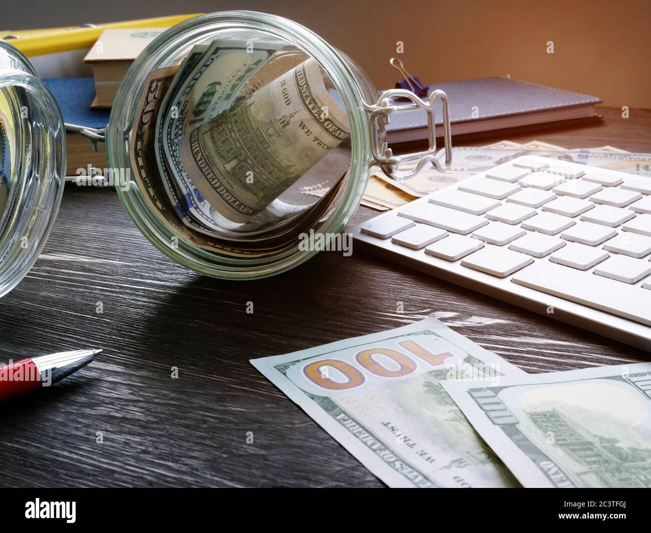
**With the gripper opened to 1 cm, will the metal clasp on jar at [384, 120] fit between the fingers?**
no

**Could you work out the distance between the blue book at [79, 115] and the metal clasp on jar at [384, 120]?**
19.9 cm

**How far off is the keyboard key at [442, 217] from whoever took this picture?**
41.1 cm

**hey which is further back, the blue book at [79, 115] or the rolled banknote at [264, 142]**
the blue book

